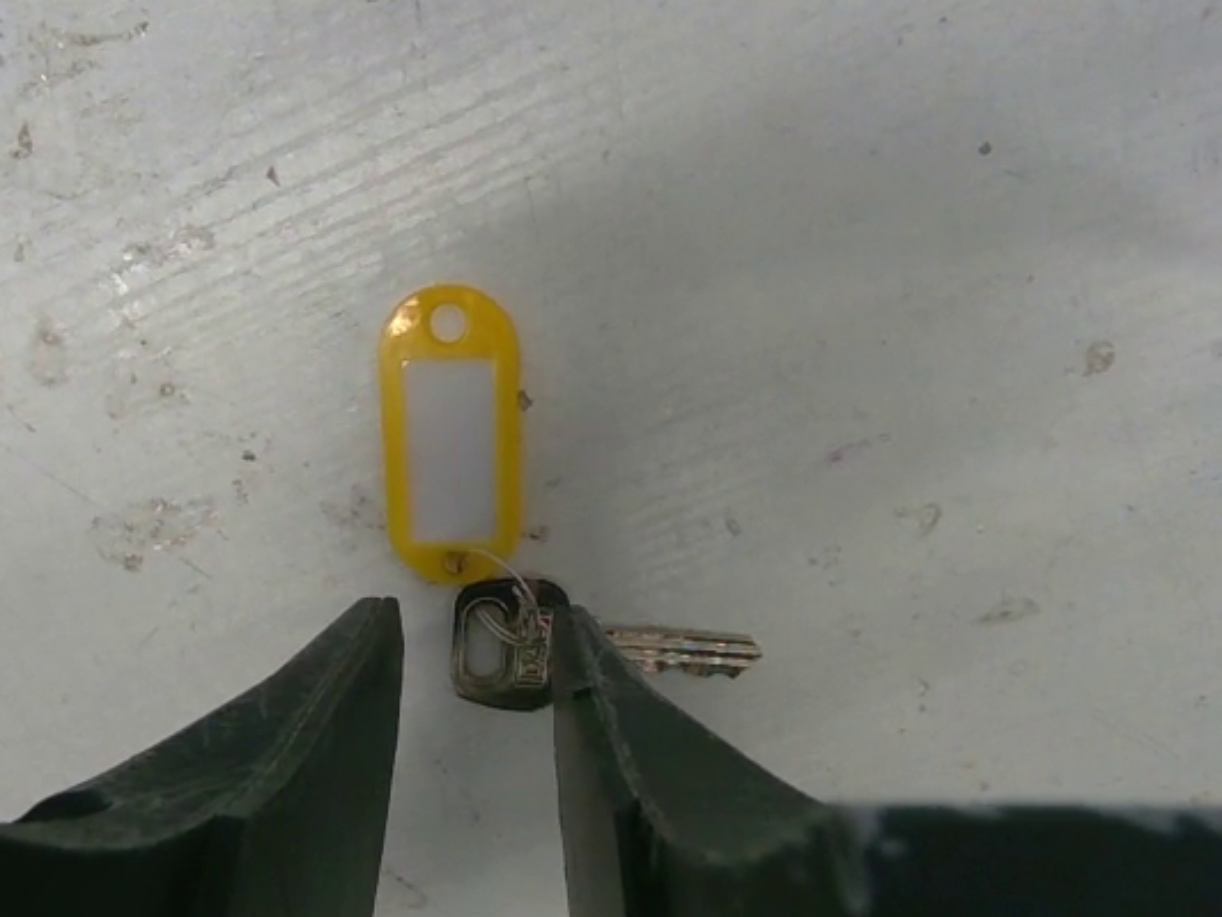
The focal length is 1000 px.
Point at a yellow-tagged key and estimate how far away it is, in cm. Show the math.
Pixel: (451, 350)
Edge pixels: (450, 286), (450, 582)
Size in pixels = 582 - 286 = 296 px
Real size ≈ 4.9 cm
Distance = focal length * real size / size in pixels = 1000 * 4.9 / 296 = 16.6 cm
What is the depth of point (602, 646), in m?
0.120
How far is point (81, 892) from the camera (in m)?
0.045
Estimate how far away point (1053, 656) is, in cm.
17.4
